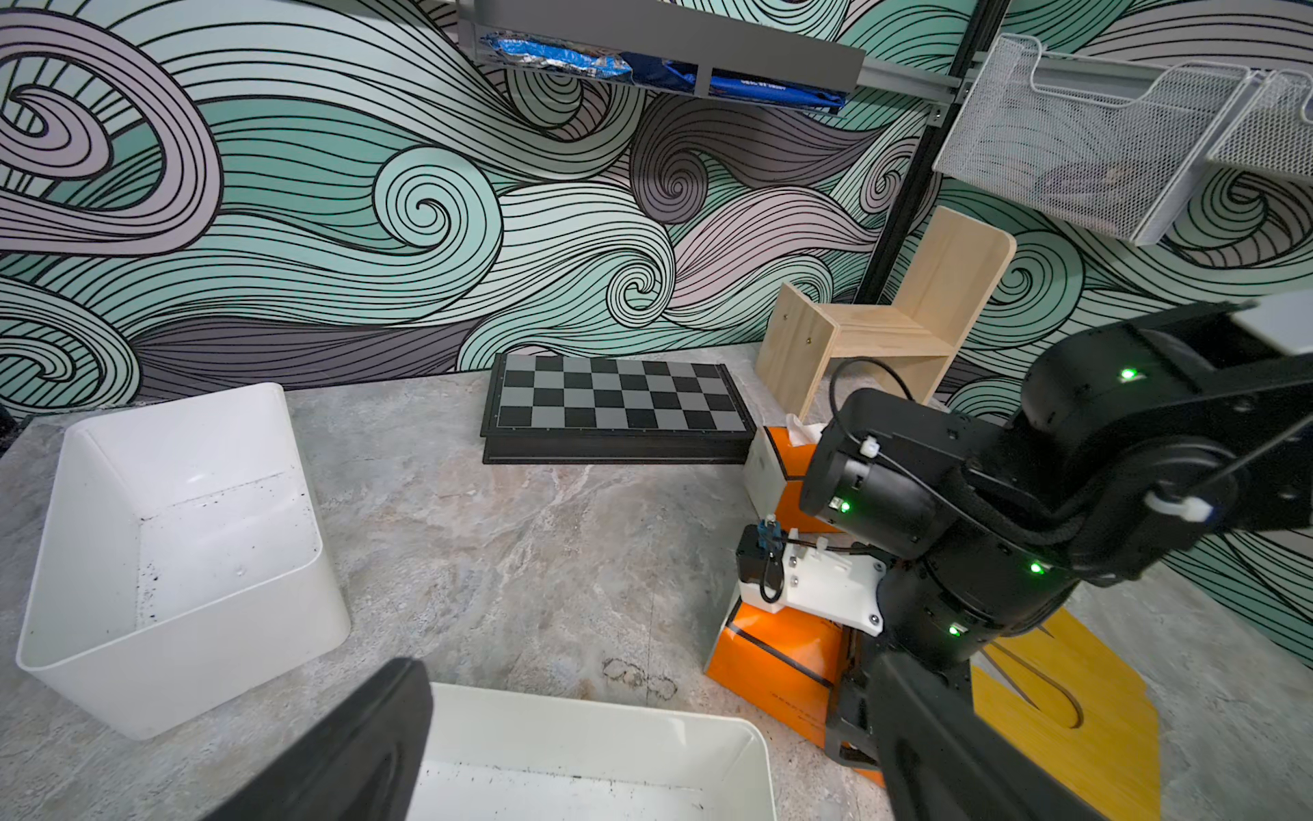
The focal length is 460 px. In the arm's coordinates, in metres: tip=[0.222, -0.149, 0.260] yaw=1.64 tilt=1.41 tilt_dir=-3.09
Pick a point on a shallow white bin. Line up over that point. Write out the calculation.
Shallow white bin: pixel (590, 718)
Spot straight below the gripper: below the picture
Error right in the picture ≈ -0.006 m
Error up in the picture ≈ 0.066 m
Picture right, in the arm's axes = (cos(yaw), sin(yaw)) = (cos(1.64), sin(1.64)) = (-0.069, 0.998)
Picture up, in the arm's axes = (-sin(yaw), cos(yaw)) = (-0.998, -0.069)
Move = error right * picture right + error up * picture up = -0.006 * (-0.069, 0.998) + 0.066 * (-0.998, -0.069) = (-0.065, -0.011) m
Goal = tip + move = (0.222, -0.149) + (-0.065, -0.011) = (0.157, -0.160) m
Distance to move = sqrt((-0.065)^2 + (-0.011)^2) = 0.066 m
Lined up to begin with (within 0.02 m)? 0.066 >= 0.02, so no
